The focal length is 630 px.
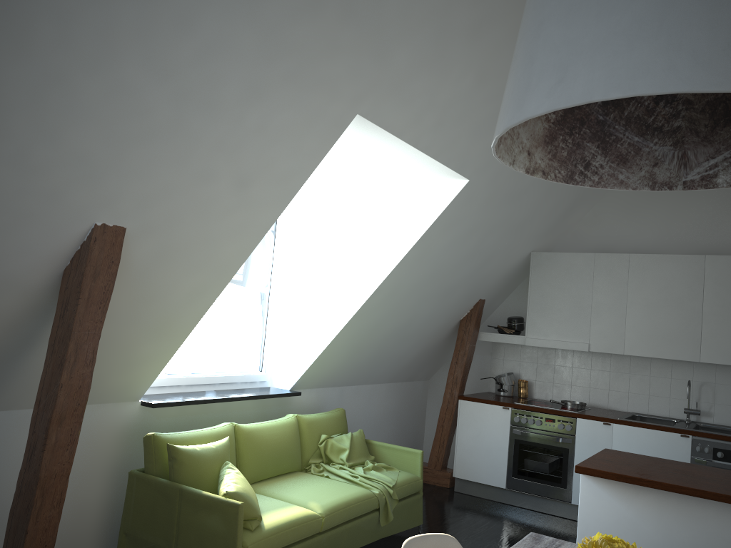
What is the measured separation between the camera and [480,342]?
683 cm

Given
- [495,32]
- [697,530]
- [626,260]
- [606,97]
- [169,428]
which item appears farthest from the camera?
[626,260]

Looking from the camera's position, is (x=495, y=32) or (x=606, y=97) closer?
(x=606, y=97)

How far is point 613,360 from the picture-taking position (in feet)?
20.0

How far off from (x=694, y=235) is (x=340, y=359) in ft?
11.4

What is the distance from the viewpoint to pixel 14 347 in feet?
9.46

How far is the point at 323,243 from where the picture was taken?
16.4ft

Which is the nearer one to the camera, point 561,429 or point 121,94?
point 121,94

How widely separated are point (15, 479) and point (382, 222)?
2.82m

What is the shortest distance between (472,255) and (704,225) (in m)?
2.27

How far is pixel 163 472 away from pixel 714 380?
4.72 m

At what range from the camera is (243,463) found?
4048 millimetres

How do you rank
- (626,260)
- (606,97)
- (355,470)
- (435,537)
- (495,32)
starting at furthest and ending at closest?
(626,260)
(355,470)
(495,32)
(435,537)
(606,97)

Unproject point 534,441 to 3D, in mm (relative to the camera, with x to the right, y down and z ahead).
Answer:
(1511, 1498, 5665)

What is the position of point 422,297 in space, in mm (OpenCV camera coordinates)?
(478, 195, 5327)

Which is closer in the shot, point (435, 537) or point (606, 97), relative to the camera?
point (606, 97)

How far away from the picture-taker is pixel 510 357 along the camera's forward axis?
663 cm

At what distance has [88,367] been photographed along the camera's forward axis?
2.77 m

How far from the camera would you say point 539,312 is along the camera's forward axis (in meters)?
6.05

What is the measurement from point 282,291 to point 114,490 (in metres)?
1.97

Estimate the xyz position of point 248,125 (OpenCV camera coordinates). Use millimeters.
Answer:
(-516, -658, 2798)

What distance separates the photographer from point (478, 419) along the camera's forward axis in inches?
235

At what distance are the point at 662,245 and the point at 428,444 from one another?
3196mm
